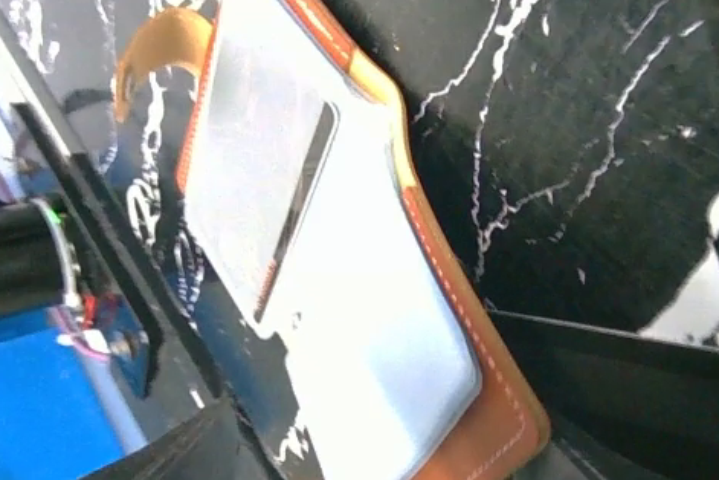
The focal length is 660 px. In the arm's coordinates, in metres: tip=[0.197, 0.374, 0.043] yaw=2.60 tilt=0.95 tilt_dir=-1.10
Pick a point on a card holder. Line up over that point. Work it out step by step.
Card holder: pixel (496, 436)
Spot straight below the gripper: (395, 403)
Offset right in the picture: about 0.030 m
Offset up in the picture: about 0.006 m (as if seen from straight overhead; perspective puts the point's pixel below the landing spot)
Picture right, in the arm's axes = (cos(yaw), sin(yaw)) = (cos(2.60), sin(2.60)) = (-0.857, 0.516)
Picture up, in the arm's axes = (-sin(yaw), cos(yaw)) = (-0.516, -0.857)
Move = offset right * picture right + offset up * picture up = 0.030 * (-0.857, 0.516) + 0.006 * (-0.516, -0.857) = (-0.029, 0.010) m
Goal = tip + move = (0.197, 0.374) + (-0.029, 0.010) = (0.168, 0.384) m
Length of the move = sqrt((-0.029)^2 + 0.010^2) = 0.031 m
Already lined up (within 0.02 m)? 0.031 >= 0.02, so no
